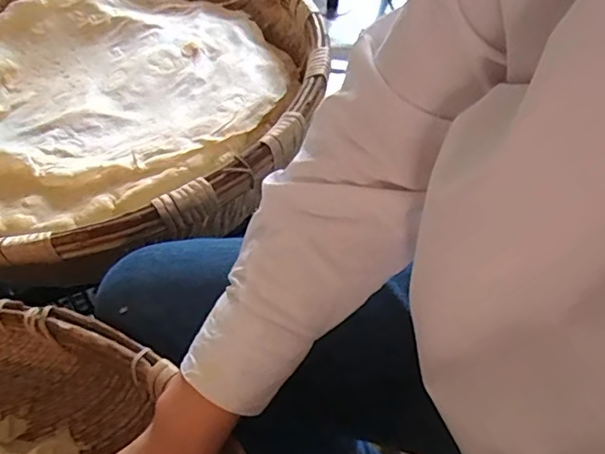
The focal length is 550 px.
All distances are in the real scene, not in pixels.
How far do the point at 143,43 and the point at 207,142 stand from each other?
1.030 ft

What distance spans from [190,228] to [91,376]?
181 mm

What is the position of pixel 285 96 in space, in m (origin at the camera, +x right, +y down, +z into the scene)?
(-0.025, -0.177, 0.758)

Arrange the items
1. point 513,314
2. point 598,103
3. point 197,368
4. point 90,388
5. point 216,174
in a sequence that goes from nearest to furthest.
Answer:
1. point 598,103
2. point 513,314
3. point 197,368
4. point 90,388
5. point 216,174

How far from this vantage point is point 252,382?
35.1 centimetres

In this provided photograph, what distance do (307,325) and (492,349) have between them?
0.118 meters

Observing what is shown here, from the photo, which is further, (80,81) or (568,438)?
(80,81)

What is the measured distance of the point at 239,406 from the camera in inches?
13.85

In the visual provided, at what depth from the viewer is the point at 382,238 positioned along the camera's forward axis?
361 mm

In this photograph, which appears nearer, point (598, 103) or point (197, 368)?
point (598, 103)

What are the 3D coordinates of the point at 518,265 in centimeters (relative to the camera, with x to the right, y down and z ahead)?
(10.0, 1.8, 26.5)

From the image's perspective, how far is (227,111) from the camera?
27.61 inches

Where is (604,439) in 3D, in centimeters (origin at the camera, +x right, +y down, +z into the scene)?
(13.0, 9.2, 24.6)

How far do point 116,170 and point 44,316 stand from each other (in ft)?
0.698

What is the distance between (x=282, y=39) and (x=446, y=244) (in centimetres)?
72.6

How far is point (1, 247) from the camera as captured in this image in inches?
20.14

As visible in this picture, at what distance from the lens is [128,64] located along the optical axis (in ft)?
2.703

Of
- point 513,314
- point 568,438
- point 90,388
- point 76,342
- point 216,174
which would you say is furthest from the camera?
point 216,174

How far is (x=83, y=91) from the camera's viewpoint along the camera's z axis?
30.65 inches

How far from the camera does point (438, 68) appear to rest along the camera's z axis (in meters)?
0.296

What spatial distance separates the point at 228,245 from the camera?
535 millimetres

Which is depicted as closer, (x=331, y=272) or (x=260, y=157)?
(x=331, y=272)

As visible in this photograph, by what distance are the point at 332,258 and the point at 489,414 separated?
0.129 m
